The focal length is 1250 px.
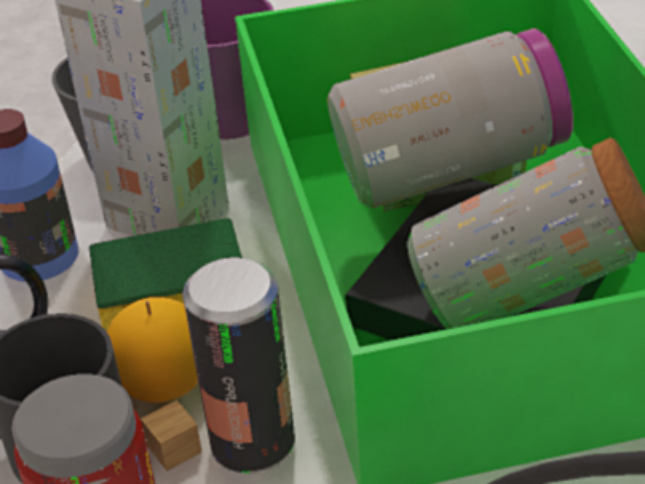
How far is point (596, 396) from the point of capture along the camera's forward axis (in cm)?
72.7

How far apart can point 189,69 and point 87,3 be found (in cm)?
8.4

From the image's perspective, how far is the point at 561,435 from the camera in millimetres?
742

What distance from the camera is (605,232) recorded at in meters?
0.71

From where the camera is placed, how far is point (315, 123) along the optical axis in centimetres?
102.2

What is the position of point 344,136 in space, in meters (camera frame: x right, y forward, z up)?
(0.014, 0.826, 0.070)

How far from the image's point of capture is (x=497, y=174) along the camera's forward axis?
95.5 cm

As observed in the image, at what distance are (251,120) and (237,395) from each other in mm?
327

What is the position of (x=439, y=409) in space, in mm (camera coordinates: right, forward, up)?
(66, 704, -95)

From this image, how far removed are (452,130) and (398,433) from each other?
213 millimetres

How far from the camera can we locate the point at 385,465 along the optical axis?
72.4cm

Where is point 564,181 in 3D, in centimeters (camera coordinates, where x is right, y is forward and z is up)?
(14.0, 72.5, 3.5)

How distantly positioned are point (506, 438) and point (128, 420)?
0.744ft

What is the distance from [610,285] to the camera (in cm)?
86.6

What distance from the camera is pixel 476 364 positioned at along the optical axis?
0.69m

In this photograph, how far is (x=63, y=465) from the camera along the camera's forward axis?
631 mm
